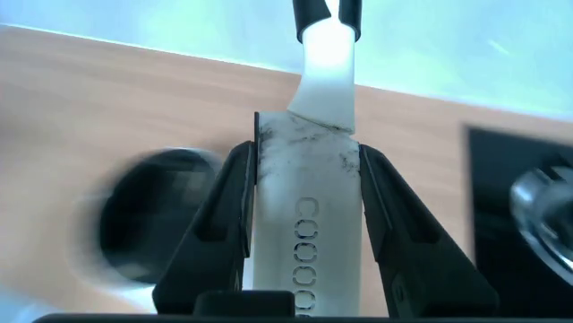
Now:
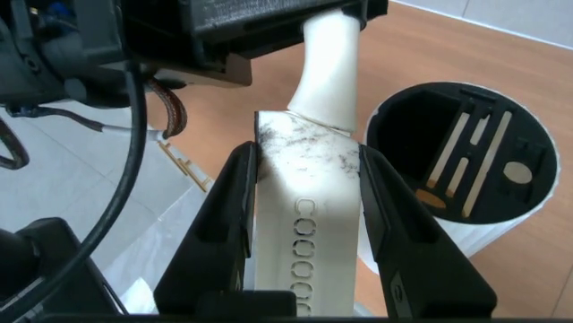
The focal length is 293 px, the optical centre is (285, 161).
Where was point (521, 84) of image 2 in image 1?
hidden
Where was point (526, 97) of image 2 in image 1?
hidden
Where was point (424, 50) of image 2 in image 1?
[227, 102]
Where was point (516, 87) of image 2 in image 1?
hidden
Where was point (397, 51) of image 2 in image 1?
[204, 107]
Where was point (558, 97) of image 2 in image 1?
hidden
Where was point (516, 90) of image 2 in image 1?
hidden
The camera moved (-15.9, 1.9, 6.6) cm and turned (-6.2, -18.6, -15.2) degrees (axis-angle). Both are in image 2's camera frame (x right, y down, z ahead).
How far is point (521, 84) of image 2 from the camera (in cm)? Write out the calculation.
In image 1: hidden, so can't triangulate
Depth by eye ≈ 52.8 cm
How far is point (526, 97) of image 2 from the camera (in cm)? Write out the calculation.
In image 1: hidden, so can't triangulate
Depth by eye ≈ 50.9 cm
